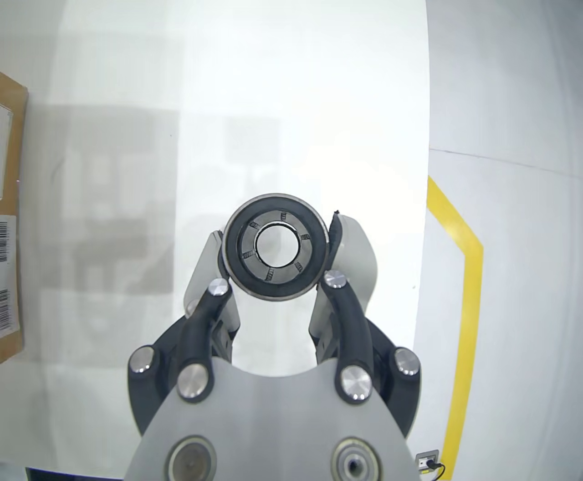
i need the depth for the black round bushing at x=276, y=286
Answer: Close to 10.1 cm.
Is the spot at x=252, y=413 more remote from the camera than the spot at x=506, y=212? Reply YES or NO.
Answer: NO
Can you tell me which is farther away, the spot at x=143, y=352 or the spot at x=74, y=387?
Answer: The spot at x=74, y=387, I'd say.
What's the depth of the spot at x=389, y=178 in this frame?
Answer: I'd estimate 20.7 cm.
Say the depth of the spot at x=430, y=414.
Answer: 82.8 cm or so.
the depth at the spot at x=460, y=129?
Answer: Close to 84.2 cm.
